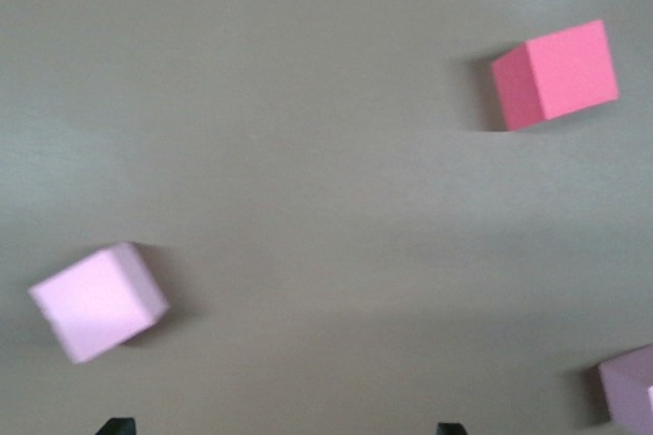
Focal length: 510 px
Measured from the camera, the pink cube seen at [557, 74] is 14.7 inches away.
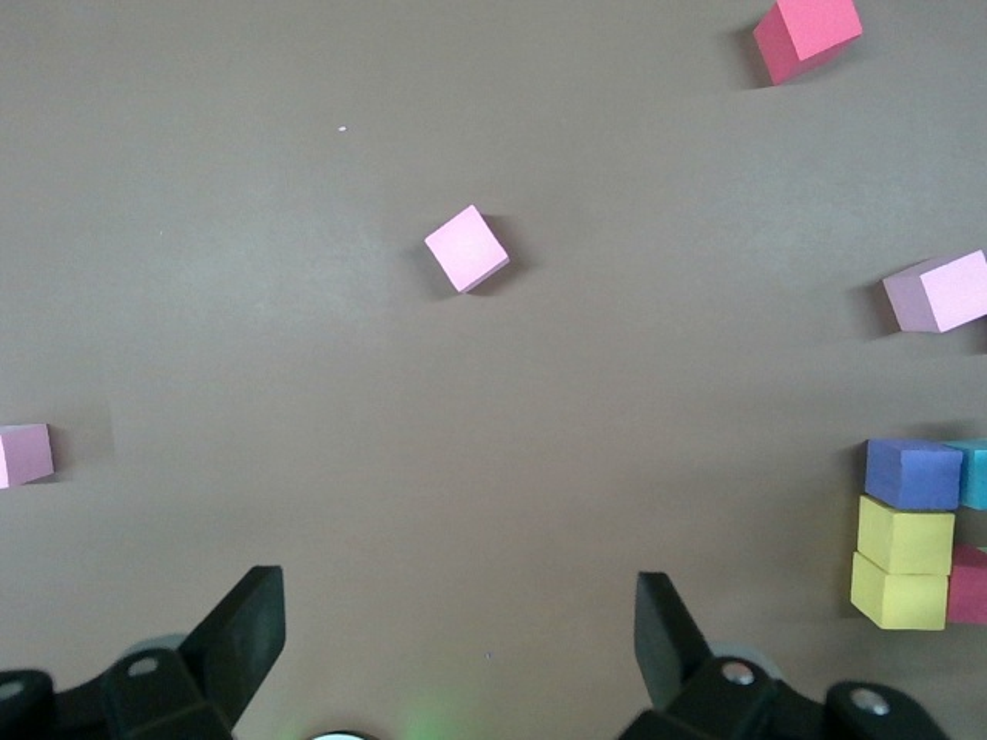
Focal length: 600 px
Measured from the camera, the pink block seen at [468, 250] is 23.0 inches away.
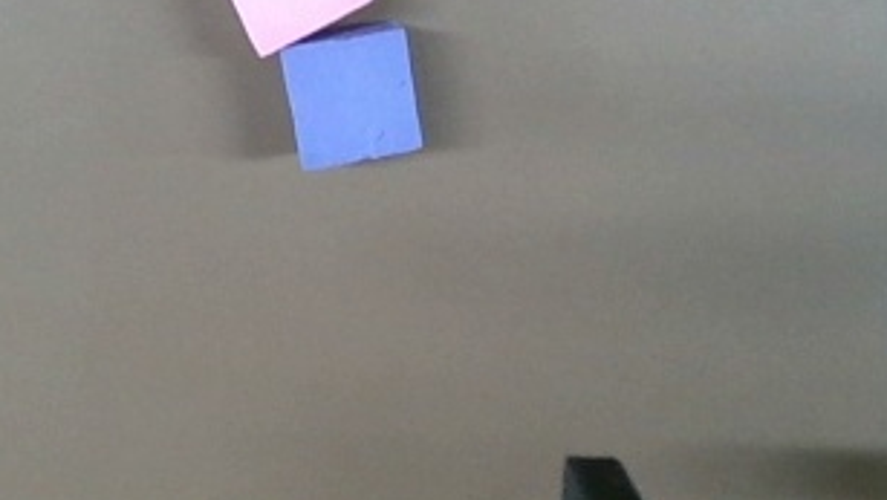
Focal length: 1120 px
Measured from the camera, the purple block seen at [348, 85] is 20.8 inches away.
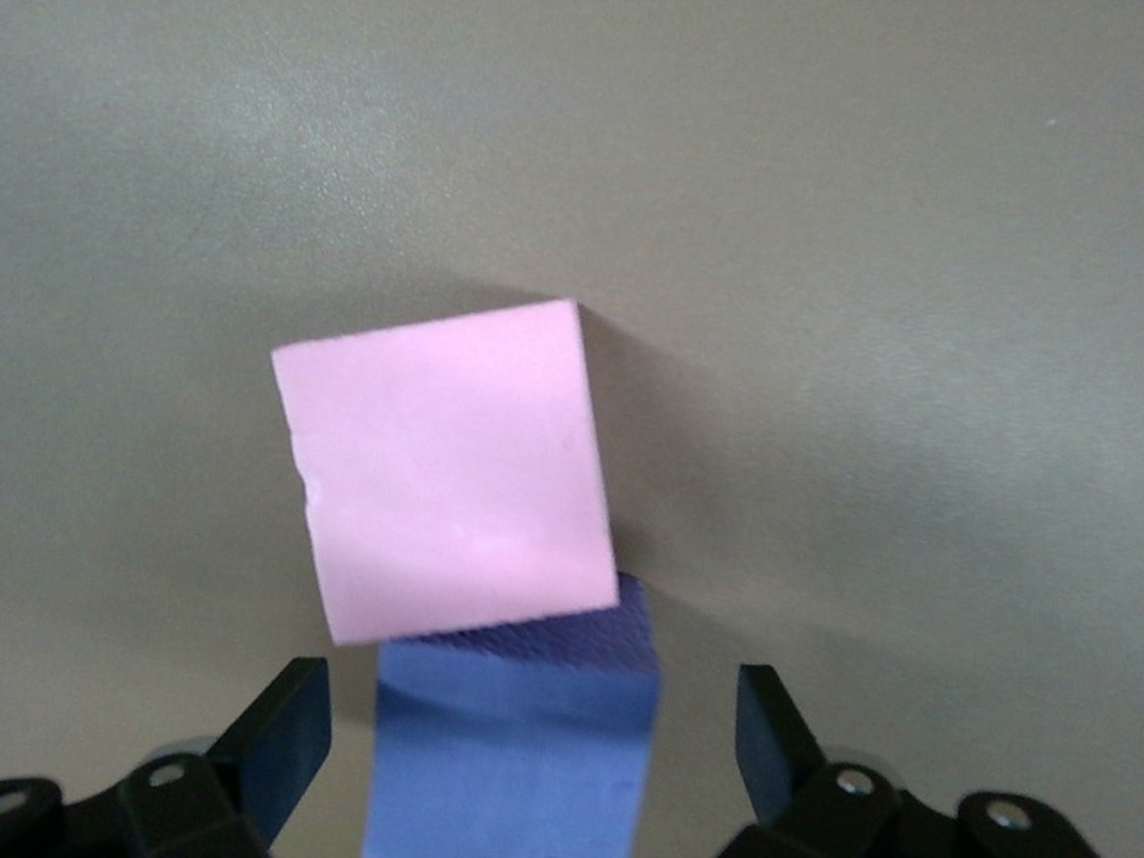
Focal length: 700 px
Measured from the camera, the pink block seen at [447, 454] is 5.3 inches away.
